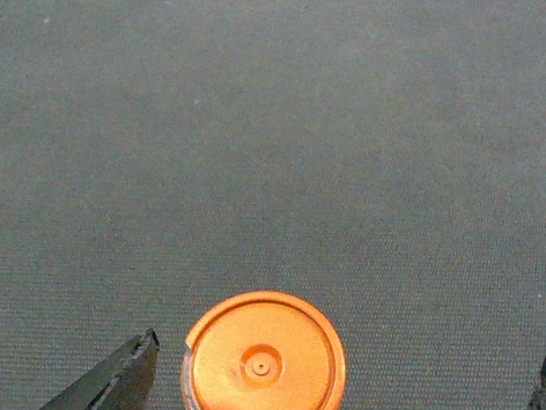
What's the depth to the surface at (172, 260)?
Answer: 24.9cm
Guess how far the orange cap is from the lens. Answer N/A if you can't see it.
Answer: 12.3cm
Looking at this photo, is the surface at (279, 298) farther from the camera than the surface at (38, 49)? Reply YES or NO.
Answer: NO
